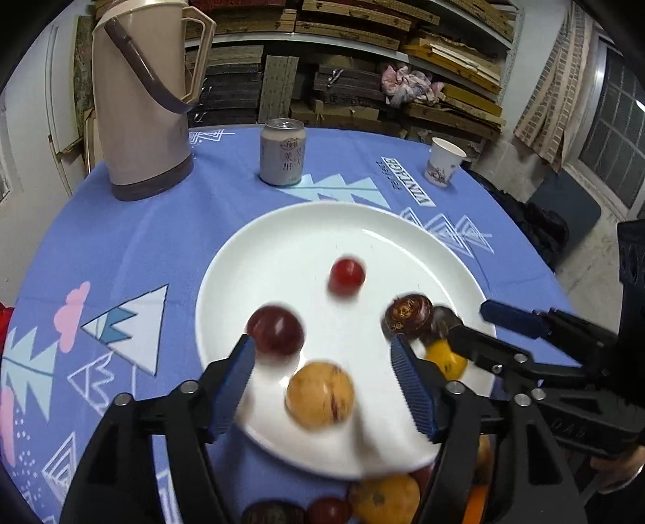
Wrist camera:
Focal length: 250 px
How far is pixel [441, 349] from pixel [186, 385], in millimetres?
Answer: Around 167 millimetres.
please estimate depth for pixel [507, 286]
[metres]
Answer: 0.281 metres, roughly.
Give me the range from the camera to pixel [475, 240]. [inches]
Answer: Maybe 13.2 inches.
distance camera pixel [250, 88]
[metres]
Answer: The camera is 0.952 metres from pixel [250, 88].
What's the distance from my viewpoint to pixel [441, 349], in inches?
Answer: Its depth is about 6.5 inches.
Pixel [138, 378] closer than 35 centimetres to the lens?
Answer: Yes
